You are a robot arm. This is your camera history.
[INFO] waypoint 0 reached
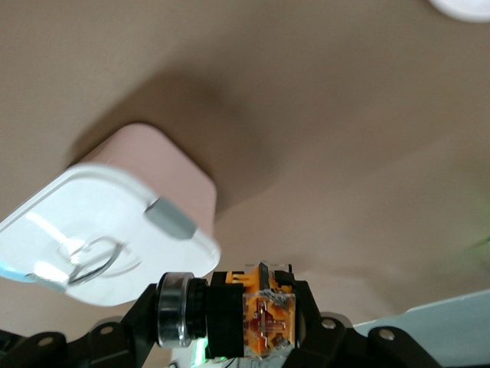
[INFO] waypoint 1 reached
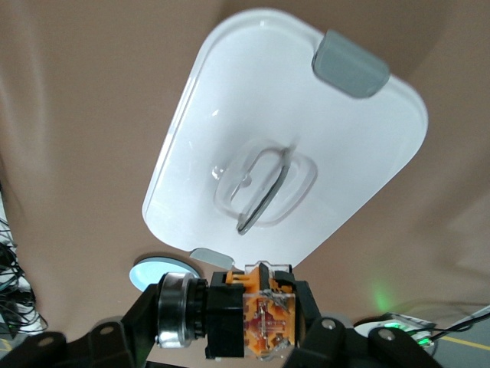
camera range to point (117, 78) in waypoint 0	41 centimeters
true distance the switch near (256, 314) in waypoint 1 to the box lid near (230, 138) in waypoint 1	20 centimeters
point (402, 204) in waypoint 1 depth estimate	55 centimeters
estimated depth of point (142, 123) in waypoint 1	47 centimeters
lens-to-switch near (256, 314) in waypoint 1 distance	14 centimeters
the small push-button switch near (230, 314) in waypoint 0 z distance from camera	14 centimeters
